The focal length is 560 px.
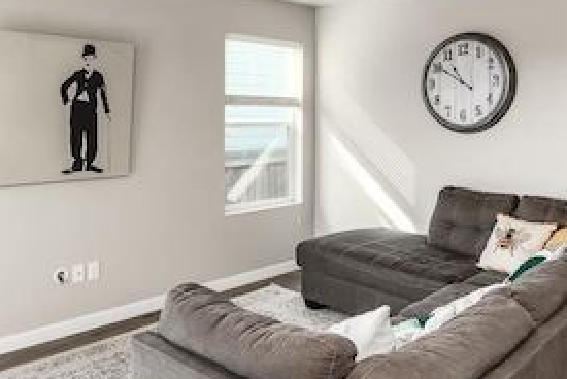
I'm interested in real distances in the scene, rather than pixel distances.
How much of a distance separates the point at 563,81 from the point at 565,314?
7.41ft

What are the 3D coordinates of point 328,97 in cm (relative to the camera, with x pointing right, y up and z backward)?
(44, 88, -514)

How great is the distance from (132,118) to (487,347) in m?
3.10

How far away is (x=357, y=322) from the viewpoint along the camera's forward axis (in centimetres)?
178

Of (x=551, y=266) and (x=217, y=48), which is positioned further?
(x=217, y=48)

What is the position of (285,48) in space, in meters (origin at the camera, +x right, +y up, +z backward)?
(0.03, 1.32, -5.04)

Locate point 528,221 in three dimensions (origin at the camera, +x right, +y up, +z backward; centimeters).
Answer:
(158, -19, -352)

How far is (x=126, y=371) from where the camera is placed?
10.9ft

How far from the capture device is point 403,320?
2614 millimetres

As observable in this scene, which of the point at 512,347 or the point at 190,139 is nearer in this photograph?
the point at 512,347

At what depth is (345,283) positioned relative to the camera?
3843mm

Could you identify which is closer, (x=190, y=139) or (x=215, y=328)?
(x=215, y=328)

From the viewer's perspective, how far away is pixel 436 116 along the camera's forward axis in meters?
4.33

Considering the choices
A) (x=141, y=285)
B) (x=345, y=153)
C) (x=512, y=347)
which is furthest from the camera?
(x=345, y=153)

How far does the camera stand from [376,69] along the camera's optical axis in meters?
4.71

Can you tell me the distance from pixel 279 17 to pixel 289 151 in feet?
4.08

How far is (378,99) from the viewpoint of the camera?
475cm

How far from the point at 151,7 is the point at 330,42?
175cm

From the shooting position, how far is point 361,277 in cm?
372

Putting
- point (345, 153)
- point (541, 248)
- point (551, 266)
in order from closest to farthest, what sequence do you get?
point (551, 266) → point (541, 248) → point (345, 153)

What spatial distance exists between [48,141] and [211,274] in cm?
171

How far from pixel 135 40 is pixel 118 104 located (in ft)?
1.63

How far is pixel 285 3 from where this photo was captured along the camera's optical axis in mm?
4885
